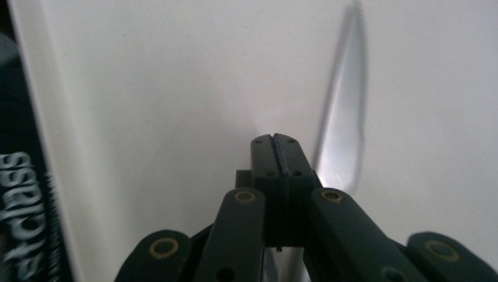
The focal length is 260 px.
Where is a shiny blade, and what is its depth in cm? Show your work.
Position in the image: (340, 153)
Opposite edges: (329, 95), (363, 101)
Span in pixels = sqrt((363 - 329)^2 + (101 - 95)^2) = 35 px
Actual span ≈ 1.7 cm
Distance from the camera = focal length * actual span / span in pixels = 260 * 1.7 / 35 = 12.6 cm
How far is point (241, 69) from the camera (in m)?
0.137
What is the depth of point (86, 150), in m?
0.142
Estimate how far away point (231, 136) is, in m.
0.133
